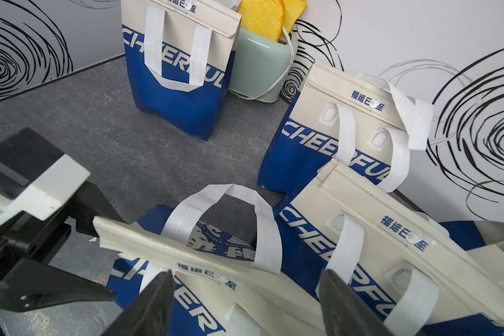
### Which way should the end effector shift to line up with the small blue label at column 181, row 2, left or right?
Left

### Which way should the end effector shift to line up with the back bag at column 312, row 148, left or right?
Right

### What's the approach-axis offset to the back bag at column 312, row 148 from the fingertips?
27.7 centimetres

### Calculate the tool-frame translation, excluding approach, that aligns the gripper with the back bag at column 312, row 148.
Right: 11.0 centimetres, then down: 6.3 centimetres

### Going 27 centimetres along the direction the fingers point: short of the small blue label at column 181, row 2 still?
Yes

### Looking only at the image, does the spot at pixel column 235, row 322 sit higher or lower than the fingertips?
Lower

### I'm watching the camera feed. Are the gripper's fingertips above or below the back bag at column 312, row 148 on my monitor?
Below

